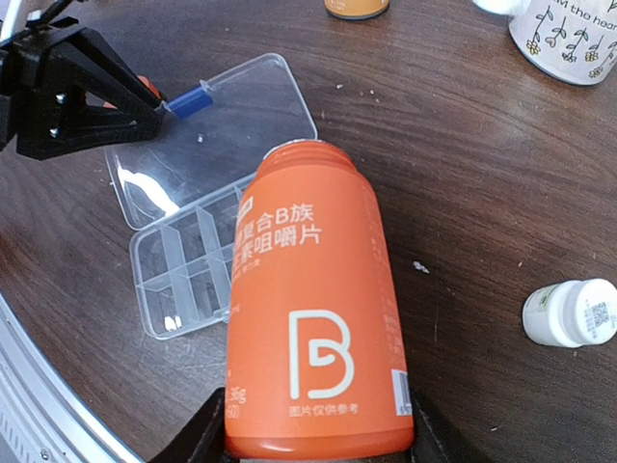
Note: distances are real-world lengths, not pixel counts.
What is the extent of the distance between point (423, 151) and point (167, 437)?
0.225 meters

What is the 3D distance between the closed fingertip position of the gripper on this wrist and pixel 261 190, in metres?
0.070

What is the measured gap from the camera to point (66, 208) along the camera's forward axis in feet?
0.735

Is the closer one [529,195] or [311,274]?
[311,274]

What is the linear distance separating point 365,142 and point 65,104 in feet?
0.561

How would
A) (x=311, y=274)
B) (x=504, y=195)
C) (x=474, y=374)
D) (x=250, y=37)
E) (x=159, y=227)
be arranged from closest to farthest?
1. (x=311, y=274)
2. (x=474, y=374)
3. (x=504, y=195)
4. (x=159, y=227)
5. (x=250, y=37)

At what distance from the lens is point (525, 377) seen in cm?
12.8

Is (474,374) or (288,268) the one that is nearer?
(288,268)

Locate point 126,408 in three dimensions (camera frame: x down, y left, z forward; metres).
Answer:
(0.115, 0.120, 0.164)

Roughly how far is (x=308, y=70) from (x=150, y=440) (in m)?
0.263

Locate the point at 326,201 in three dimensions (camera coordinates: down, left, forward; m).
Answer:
(-0.008, -0.004, 0.095)

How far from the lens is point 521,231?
5.90 inches

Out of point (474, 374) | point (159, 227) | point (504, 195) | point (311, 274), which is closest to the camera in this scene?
point (311, 274)

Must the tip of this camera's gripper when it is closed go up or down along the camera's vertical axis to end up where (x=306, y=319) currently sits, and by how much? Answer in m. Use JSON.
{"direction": "up", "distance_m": 0.034}

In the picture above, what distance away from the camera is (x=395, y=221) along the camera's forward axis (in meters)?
0.166

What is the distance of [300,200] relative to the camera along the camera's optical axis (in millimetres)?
94

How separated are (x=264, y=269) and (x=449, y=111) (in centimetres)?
15.6

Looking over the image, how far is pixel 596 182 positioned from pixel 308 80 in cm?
19.9

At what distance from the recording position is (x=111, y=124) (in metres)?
0.163

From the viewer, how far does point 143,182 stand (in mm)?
191

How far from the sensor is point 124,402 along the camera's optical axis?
0.543 feet

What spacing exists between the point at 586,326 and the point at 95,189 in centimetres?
31.2

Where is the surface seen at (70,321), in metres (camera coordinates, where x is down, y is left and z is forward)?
(0.069, 0.181, 0.191)

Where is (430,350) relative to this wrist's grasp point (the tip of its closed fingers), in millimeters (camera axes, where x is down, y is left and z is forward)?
(4, -55, 52)

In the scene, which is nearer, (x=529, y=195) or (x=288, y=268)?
(x=288, y=268)

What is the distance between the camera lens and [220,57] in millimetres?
232

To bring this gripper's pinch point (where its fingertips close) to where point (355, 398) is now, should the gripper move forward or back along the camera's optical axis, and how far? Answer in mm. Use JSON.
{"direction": "back", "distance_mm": 28}
